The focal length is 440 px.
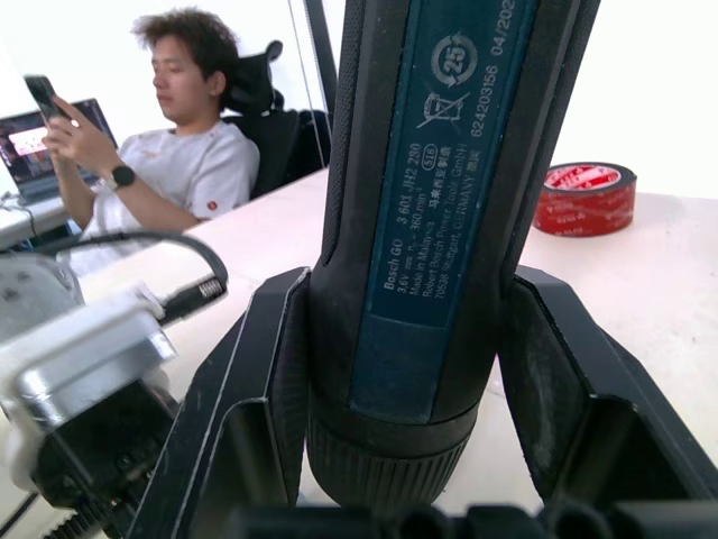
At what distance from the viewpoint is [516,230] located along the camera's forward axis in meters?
0.069

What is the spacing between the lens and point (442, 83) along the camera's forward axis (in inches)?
2.35

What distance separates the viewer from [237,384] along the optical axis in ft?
0.198

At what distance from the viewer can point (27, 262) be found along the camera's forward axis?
19.3 centimetres

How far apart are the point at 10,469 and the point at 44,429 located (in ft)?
0.187

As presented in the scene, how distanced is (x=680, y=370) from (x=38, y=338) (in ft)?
1.086

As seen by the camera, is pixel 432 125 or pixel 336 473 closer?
pixel 432 125

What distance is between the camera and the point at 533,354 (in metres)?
0.069

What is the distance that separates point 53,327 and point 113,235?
0.134 m

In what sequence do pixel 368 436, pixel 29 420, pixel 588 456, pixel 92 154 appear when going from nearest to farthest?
pixel 588 456, pixel 368 436, pixel 29 420, pixel 92 154

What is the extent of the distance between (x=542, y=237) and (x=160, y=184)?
0.922 metres

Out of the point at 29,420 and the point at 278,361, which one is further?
the point at 29,420

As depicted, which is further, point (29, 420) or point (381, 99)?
point (29, 420)

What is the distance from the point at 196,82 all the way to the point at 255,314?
3.784 feet

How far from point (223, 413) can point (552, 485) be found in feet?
0.161

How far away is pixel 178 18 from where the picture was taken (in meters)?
0.994

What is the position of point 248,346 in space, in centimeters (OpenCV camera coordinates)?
(-1.7, 1.2, 6.5)

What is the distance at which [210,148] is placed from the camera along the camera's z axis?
41.57 inches

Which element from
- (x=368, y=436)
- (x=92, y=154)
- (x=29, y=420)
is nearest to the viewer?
(x=368, y=436)

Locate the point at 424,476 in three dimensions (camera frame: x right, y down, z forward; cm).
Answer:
(1.3, 4.3, 8.9)

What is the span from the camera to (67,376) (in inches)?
4.31

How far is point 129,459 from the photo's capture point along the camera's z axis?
0.470ft

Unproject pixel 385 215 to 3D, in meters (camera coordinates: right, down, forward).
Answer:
(0.004, -0.008, 0.067)
